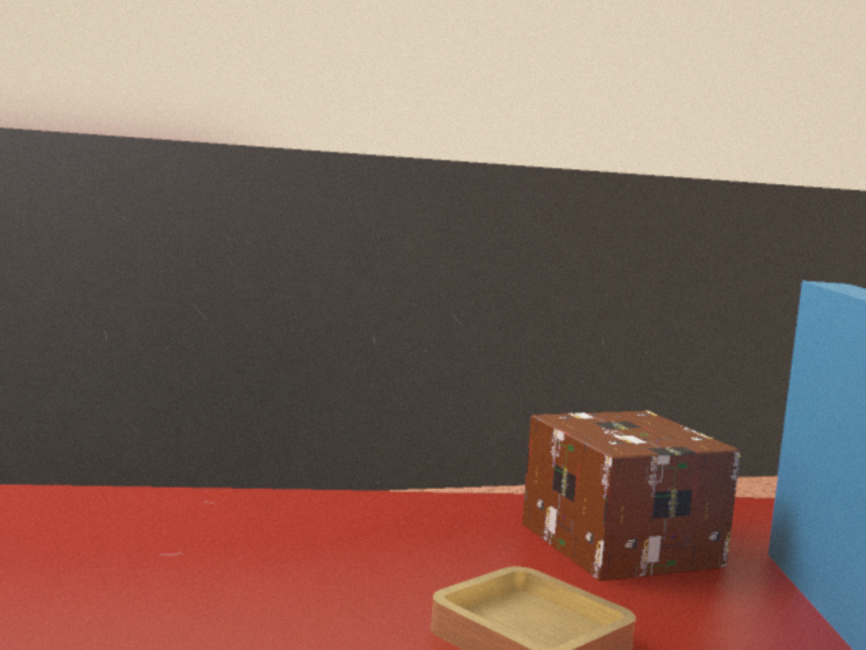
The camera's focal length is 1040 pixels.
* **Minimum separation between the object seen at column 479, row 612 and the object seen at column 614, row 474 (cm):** 4.6 centimeters
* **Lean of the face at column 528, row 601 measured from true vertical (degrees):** 89°
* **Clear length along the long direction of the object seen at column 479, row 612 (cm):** 6.4 centimeters
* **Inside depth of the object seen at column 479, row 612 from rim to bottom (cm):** 1.0 centimeters
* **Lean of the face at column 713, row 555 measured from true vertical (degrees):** 0°
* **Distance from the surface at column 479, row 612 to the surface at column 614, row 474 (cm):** 10.5 centimeters
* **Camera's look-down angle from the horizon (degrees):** 9°
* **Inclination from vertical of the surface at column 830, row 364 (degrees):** 0°
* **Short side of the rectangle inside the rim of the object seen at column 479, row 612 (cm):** 5.6 centimeters
